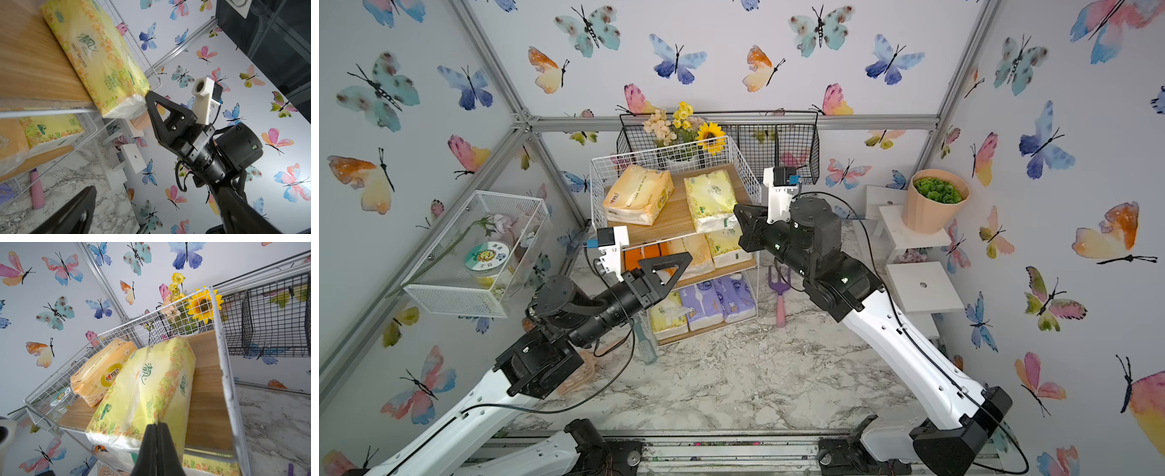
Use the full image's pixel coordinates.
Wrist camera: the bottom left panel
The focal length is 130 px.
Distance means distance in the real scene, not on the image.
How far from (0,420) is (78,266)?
2.222 feet

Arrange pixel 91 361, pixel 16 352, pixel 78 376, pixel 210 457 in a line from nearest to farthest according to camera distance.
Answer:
1. pixel 210 457
2. pixel 78 376
3. pixel 91 361
4. pixel 16 352

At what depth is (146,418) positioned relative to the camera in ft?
0.322

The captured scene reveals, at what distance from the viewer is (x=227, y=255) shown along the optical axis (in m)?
0.372

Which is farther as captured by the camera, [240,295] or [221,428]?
[240,295]

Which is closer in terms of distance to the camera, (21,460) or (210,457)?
(210,457)

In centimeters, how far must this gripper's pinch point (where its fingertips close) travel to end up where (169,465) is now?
3.7

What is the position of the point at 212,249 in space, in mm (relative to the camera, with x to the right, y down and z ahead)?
(166, -297, 382)

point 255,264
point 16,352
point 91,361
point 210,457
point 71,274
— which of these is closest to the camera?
point 210,457

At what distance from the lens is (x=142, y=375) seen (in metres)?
0.133

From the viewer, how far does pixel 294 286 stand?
1.091 ft

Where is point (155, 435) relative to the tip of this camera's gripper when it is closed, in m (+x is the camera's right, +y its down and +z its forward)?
(0.001, -0.007, -0.016)

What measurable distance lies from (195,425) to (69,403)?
1.578 feet

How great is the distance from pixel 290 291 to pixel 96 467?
93.8 centimetres

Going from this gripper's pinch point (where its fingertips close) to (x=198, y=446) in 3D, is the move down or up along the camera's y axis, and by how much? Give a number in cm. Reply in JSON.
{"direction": "down", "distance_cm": 1.9}

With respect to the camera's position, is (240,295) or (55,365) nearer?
(240,295)

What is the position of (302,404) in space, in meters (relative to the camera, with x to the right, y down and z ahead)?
(0.494, 0.144, 0.449)

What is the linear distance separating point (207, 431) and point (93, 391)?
0.585ft

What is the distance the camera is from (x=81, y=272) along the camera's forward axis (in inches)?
23.98

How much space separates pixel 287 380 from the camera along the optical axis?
1.642 feet

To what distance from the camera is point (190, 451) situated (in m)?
0.116

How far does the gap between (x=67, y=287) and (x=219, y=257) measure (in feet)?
2.032

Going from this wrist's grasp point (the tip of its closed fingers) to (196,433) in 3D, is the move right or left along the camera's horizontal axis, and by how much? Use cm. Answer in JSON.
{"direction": "right", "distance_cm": 3.8}

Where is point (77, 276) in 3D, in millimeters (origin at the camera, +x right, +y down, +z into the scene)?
(-366, -358, 602)

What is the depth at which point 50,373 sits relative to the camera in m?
0.558

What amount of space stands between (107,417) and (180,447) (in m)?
0.066

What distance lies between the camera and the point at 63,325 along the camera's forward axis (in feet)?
1.921
